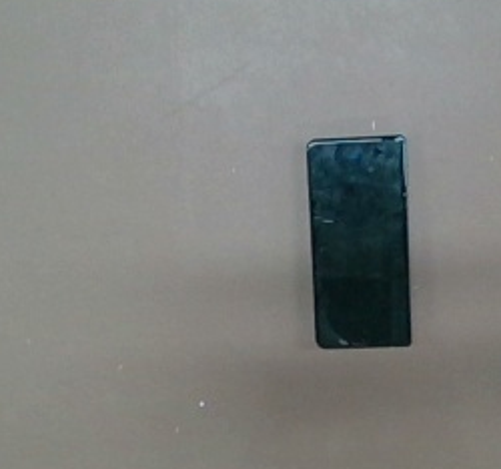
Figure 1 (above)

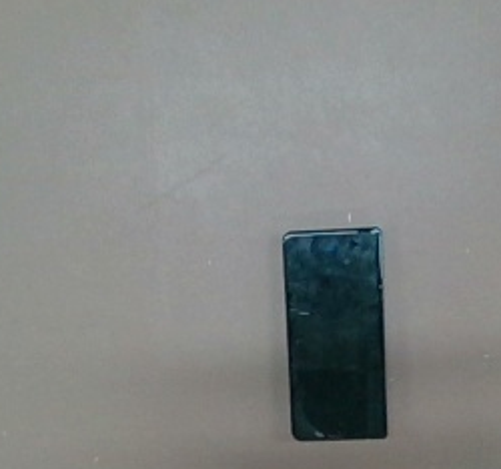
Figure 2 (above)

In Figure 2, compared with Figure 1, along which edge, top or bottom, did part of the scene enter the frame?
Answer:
top
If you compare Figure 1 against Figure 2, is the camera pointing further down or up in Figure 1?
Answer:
down
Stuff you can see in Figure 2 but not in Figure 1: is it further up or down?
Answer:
up
